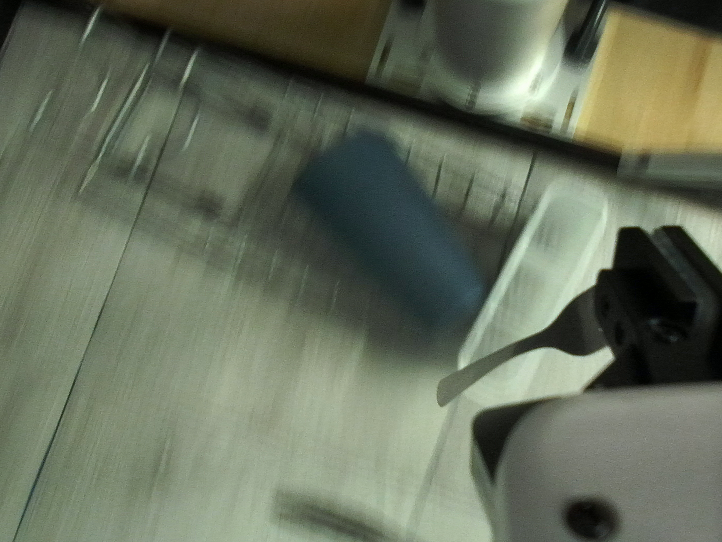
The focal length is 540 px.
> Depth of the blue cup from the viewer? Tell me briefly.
That's 351 mm.
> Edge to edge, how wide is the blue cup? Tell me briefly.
Around 65 mm, I'd say.
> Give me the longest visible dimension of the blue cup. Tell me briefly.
Approximately 149 mm.
